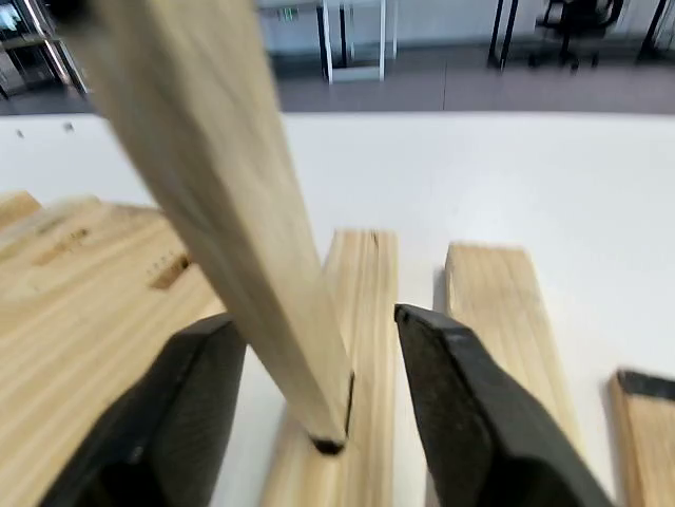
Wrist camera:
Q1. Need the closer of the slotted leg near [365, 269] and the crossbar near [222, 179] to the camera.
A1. the crossbar

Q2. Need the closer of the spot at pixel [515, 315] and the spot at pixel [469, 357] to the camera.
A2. the spot at pixel [469, 357]

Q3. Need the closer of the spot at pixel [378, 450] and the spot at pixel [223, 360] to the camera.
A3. the spot at pixel [223, 360]

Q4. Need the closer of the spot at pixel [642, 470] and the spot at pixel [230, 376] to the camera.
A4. the spot at pixel [230, 376]

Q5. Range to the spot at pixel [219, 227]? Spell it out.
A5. five centimetres

